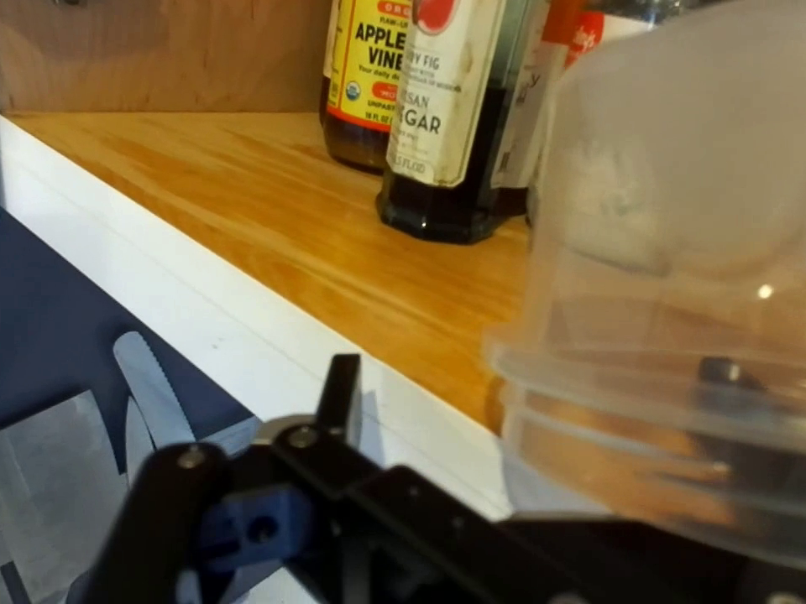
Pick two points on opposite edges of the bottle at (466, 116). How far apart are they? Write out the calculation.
Actual size ≈ 4.3 cm
Edges: (398, 104), (504, 123)
Size in pixels = √((504 − 398)² + (123 − 104)²) = 108 px
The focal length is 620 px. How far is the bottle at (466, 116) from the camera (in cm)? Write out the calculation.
Distance = focal length × actual size / size in pixels = 620 × 4.3 / 108 = 24.7 cm
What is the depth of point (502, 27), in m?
0.227
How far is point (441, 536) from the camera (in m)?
0.083
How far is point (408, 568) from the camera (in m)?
0.083
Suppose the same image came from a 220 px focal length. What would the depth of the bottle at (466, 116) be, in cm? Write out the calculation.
Distance = focal length × actual size / size in pixels = 220 × 4.3 / 108 = 8.8 cm
